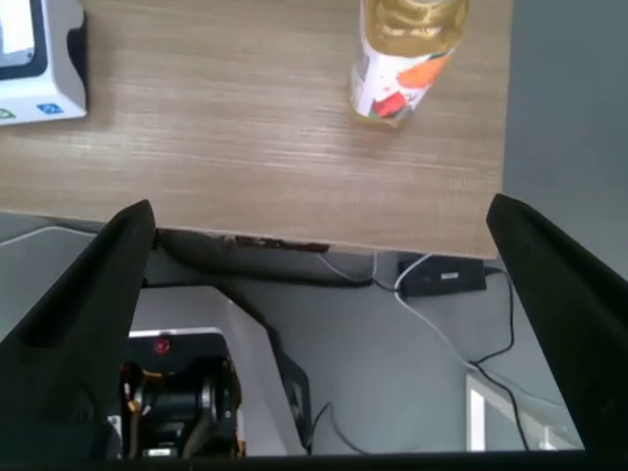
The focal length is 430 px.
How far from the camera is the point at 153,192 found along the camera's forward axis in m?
0.378

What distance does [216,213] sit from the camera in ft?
1.244

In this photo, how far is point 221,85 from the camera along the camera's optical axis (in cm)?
38.7

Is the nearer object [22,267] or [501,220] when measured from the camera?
[501,220]

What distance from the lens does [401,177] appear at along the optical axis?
39.0 cm

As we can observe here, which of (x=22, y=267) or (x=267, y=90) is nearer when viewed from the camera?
(x=267, y=90)

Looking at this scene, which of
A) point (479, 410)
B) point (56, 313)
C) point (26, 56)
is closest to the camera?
point (56, 313)

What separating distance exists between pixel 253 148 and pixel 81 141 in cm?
15.9

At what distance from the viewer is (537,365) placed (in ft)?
3.521

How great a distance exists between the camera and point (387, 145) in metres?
0.392

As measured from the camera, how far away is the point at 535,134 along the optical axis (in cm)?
117.1

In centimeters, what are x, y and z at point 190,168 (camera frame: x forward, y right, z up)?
(38.1, -11.2, 6.1)

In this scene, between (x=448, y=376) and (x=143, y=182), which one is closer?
(x=143, y=182)

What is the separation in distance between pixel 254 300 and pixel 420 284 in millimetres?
404

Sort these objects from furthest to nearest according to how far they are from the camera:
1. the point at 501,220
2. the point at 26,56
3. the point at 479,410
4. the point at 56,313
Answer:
the point at 479,410, the point at 26,56, the point at 501,220, the point at 56,313

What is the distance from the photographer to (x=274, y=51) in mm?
391

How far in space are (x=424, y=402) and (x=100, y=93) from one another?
973 mm

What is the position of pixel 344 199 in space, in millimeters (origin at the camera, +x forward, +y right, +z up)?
(386, 27, 32)

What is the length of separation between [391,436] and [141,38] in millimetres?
996

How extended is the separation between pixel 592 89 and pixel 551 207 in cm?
33.9

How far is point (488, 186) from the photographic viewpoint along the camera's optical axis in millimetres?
397

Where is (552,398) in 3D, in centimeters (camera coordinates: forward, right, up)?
(107.0, 57.5, -39.4)

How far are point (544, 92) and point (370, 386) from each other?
35.38 inches
